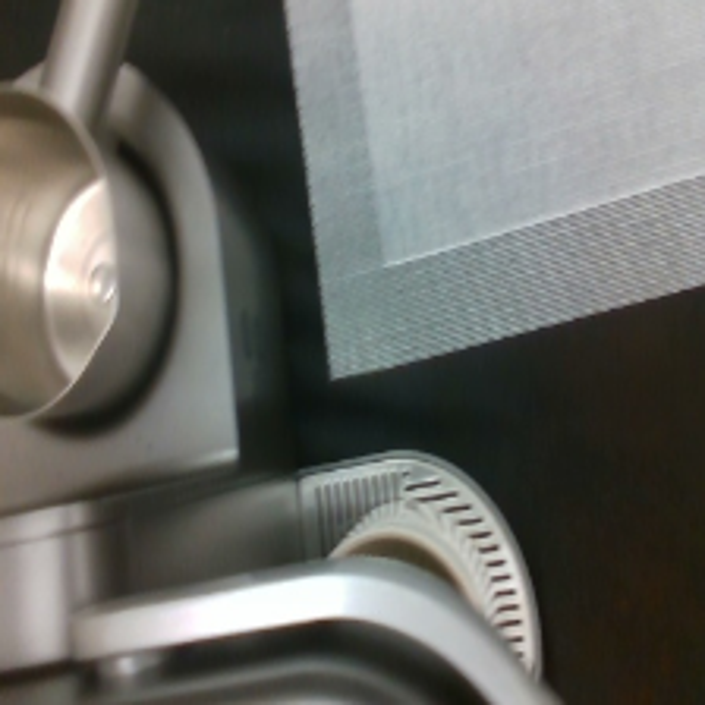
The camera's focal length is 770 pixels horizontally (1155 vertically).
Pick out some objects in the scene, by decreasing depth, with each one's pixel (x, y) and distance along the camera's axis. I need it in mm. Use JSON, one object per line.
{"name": "gray woven placemat", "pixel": [483, 171], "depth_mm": 473}
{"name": "silver coffee machine", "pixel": [162, 539], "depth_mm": 256}

